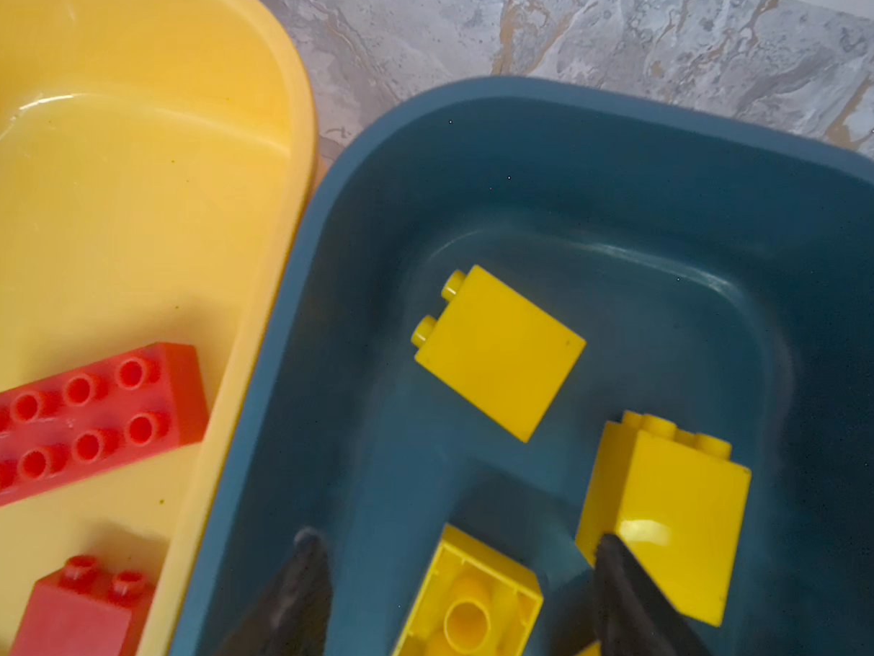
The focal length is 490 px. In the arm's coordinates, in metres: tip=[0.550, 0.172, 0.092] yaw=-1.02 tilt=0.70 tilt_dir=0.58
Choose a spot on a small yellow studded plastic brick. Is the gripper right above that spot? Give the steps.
Small yellow studded plastic brick: at (494, 347)
Spot straight below the gripper: (456, 499)
Gap right in the picture ≈ 0.011 m
Gap up in the picture ≈ 0.043 m
Picture right, in the arm's axes = (cos(yaw), sin(yaw)) = (cos(-1.02), sin(-1.02)) = (0.523, -0.852)
Picture up, in the arm's axes = (-sin(yaw), cos(yaw)) = (0.852, 0.523)
Move = gap right * picture right + gap up * picture up = 0.011 * (0.523, -0.852) + 0.043 * (0.852, 0.523) = (0.042, 0.013) m
Target = tip + move = (0.550, 0.172) + (0.042, 0.013) = (0.592, 0.185) m
Distance to move = sqrt(0.042^2 + 0.013^2) = 0.044 m
Lined up (within 0.02 m)? 0.044 >= 0.02, so no
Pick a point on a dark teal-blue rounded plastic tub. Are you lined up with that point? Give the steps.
Dark teal-blue rounded plastic tub: at (787, 308)
Spot straight below the gripper: (456, 499)
Gap right in the picture ≈ 0.106 m
Gap up in the picture ≈ 0.057 m
Picture right, in the arm's axes = (cos(yaw), sin(yaw)) = (cos(-1.02), sin(-1.02)) = (0.523, -0.852)
Picture up, in the arm's axes = (-sin(yaw), cos(yaw)) = (0.852, 0.523)
Move = gap right * picture right + gap up * picture up = 0.106 * (0.523, -0.852) + 0.057 * (0.852, 0.523) = (0.104, -0.061) m
Target = tip + move = (0.550, 0.172) + (0.104, -0.061) = (0.654, 0.111) m
Distance to move = sqrt(0.104^2 + (-0.061)^2) = 0.121 m
Lined up (within 0.02 m)? 0.121 >= 0.02, so no
